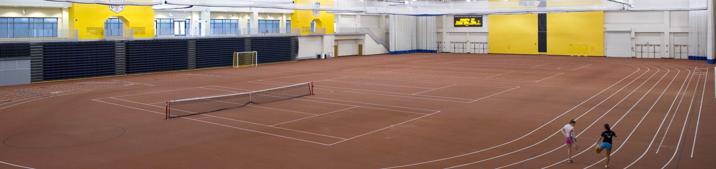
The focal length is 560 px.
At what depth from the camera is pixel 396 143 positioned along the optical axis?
15734mm

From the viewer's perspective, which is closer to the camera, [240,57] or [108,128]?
[108,128]

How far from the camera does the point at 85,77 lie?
36.5 meters

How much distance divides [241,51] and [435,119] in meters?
31.2

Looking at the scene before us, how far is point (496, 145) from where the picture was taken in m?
15.5

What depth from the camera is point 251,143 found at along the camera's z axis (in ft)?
52.3

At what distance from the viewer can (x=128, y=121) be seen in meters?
19.6

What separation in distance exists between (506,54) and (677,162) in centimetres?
5196

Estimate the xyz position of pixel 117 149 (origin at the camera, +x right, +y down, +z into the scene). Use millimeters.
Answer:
(-6494, 1759, 15055)

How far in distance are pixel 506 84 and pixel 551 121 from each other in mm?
12202

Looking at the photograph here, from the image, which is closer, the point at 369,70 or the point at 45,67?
the point at 45,67

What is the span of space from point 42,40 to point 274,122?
914 inches

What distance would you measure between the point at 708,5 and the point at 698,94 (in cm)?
2163

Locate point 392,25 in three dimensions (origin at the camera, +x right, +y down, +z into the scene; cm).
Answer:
(409, -695, 6512)

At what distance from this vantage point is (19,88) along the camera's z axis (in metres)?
30.4

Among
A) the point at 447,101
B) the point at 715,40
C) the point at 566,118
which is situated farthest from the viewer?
the point at 715,40

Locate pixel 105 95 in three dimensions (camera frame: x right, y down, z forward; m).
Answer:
(-12.13, 0.55, 26.78)

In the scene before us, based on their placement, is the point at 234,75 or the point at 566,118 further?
the point at 234,75

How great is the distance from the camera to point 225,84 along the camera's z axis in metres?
32.2

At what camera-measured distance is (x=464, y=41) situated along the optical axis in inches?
2689

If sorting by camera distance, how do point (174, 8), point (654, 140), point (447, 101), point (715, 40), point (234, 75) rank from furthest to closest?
point (715, 40), point (234, 75), point (174, 8), point (447, 101), point (654, 140)

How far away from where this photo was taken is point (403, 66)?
1838 inches

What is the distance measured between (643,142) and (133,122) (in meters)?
16.3
